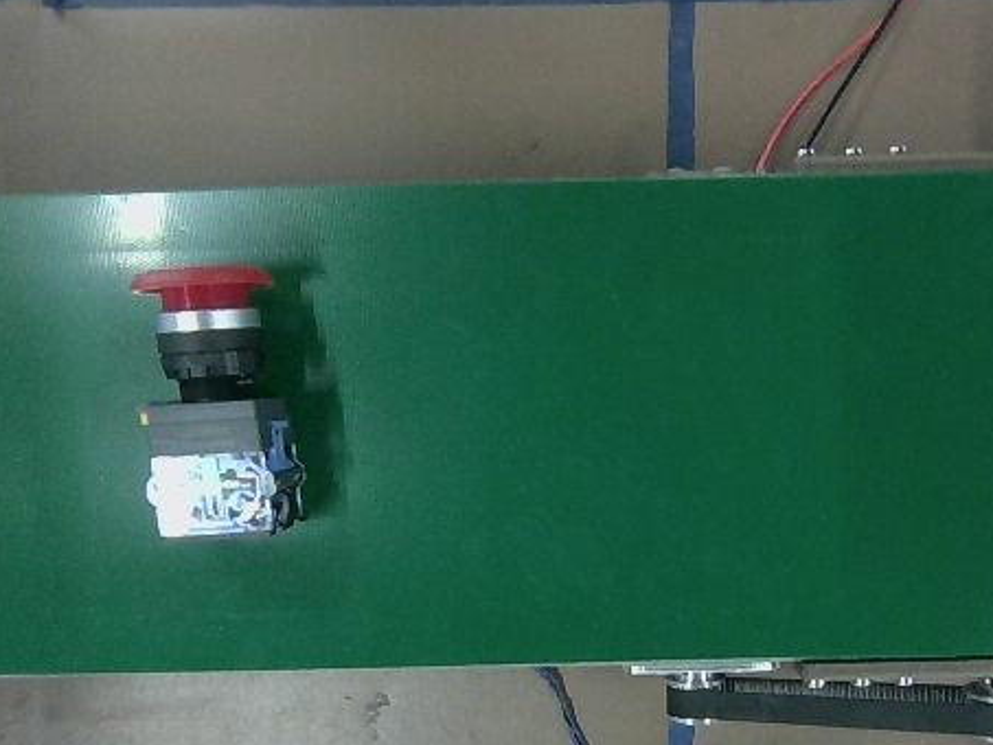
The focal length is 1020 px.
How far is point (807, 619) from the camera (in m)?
0.322
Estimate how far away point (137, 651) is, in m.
0.324
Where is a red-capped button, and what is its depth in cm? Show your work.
Location: (220, 283)
Edge pixels: (134, 292), (272, 284)
Span in the image = sqrt((272 - 134)**2 + (292 - 284)**2) = 138 px
Physical span ~ 4.1 cm
Distance from the camera = focal length * physical span / span in the image = 1020 * 4.1 / 138 = 30.3 cm
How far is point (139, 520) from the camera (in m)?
0.322
